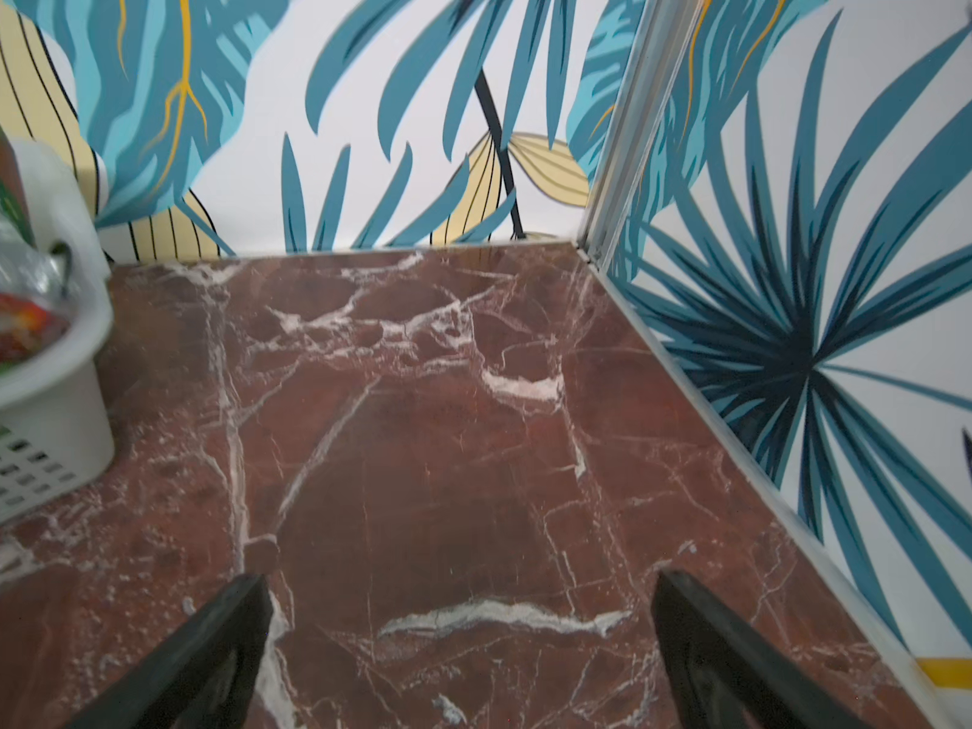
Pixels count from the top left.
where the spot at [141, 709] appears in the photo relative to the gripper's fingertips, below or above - Below.
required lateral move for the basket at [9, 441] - Left.
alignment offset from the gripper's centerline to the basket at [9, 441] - Left 0.198 meters and down 0.023 meters.
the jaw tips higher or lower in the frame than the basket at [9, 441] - Lower.
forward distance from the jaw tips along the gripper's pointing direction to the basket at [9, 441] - 0.081 meters.
